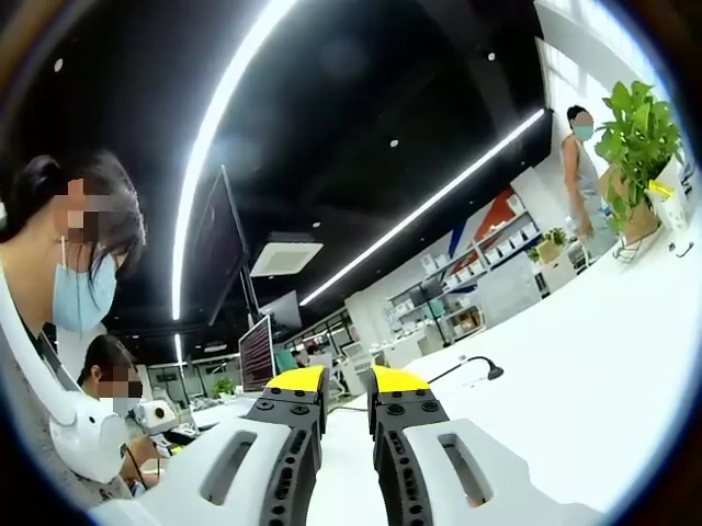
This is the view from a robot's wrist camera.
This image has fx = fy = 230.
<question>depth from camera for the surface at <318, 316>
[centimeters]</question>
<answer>520.6 centimeters</answer>
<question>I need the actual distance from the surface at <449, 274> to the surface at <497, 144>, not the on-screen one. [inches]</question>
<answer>125.8 inches</answer>
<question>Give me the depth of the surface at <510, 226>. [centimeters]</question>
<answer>401.9 centimeters</answer>
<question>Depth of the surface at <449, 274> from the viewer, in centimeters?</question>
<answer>508.7 centimeters</answer>
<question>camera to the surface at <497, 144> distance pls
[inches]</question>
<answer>107.7 inches</answer>
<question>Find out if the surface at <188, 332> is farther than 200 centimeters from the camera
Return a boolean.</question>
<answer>true</answer>
